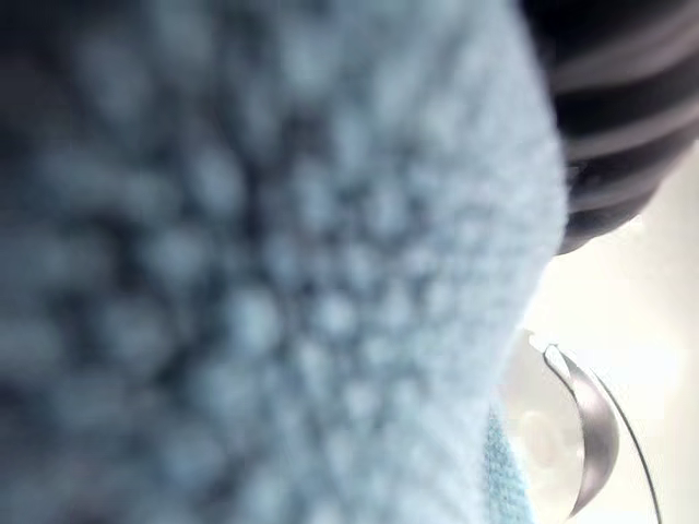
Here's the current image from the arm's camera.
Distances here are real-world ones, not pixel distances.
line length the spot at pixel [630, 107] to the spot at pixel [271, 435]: 6.8 cm
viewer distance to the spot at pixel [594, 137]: 5.9 cm
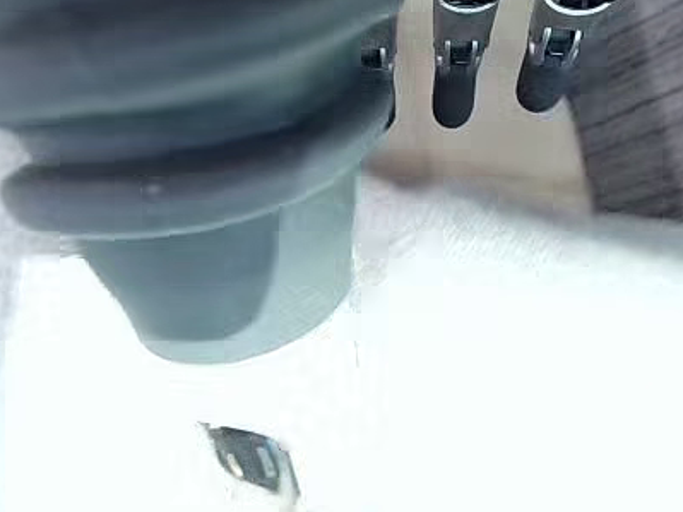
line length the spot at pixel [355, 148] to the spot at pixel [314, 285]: 3.4 cm
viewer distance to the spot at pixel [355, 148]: 6.8 cm
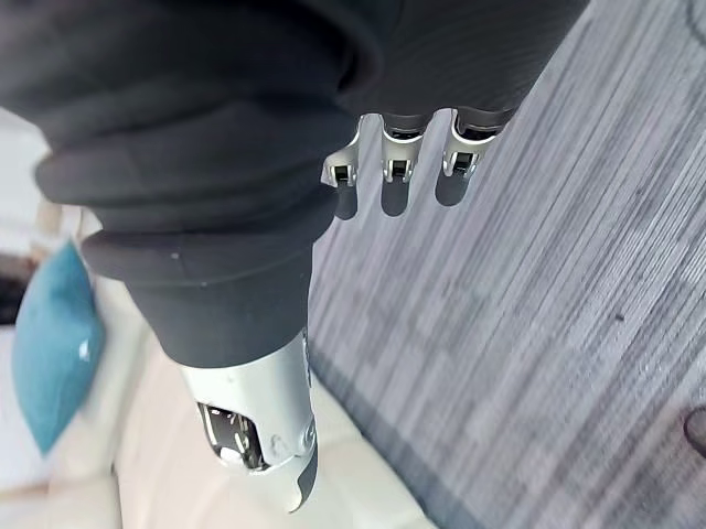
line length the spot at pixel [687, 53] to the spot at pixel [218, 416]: 68.8 cm
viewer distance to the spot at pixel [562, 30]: 6.6 cm
